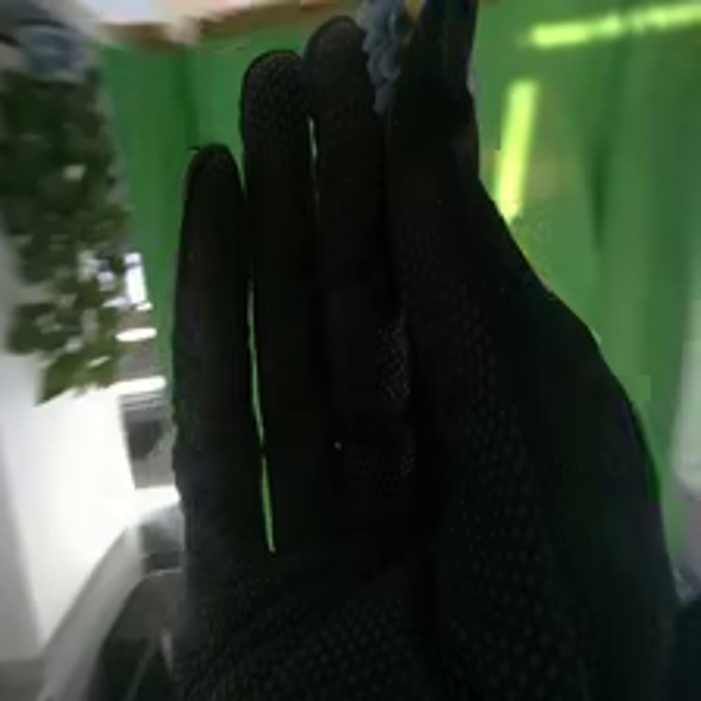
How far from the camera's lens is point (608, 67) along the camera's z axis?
3.611ft

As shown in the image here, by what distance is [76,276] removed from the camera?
2.376 m

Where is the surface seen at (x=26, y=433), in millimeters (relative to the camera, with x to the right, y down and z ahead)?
(-2156, 316, 2311)

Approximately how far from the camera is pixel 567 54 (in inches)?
42.85

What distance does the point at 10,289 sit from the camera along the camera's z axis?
223.0cm

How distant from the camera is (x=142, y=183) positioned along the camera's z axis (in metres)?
1.159

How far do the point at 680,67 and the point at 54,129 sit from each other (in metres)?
3.152

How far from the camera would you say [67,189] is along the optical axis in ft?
7.522

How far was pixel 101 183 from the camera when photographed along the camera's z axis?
93.06 inches

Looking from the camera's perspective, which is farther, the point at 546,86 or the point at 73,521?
the point at 73,521

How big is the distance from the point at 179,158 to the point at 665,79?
1572mm

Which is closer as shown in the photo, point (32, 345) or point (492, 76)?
point (492, 76)

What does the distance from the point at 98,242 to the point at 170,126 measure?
165.6 cm

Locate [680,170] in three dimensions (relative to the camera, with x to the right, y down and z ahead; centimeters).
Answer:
(105.3, -32.2, 113.1)

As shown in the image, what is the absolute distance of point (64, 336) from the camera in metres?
2.397

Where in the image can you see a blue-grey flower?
(383, 45)

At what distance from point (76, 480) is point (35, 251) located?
3.255 feet
